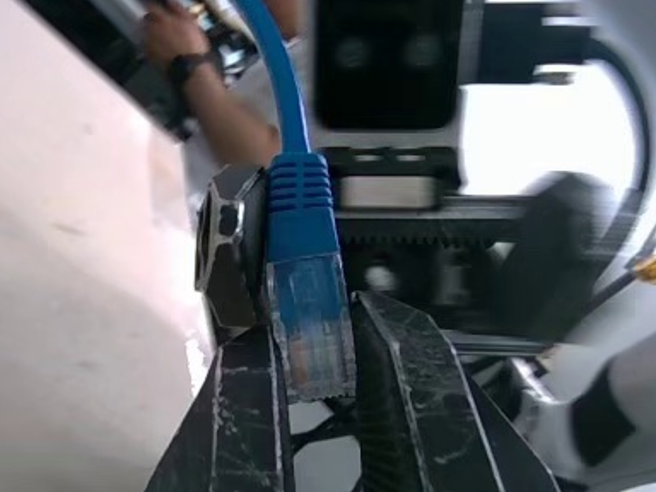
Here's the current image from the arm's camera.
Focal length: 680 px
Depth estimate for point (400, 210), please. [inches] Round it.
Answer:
~7 inches
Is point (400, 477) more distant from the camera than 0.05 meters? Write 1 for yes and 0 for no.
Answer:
1
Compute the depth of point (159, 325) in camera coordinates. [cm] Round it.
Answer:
~36 centimeters
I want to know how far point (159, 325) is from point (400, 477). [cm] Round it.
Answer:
~31 centimeters
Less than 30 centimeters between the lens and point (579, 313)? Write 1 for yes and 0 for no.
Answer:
1
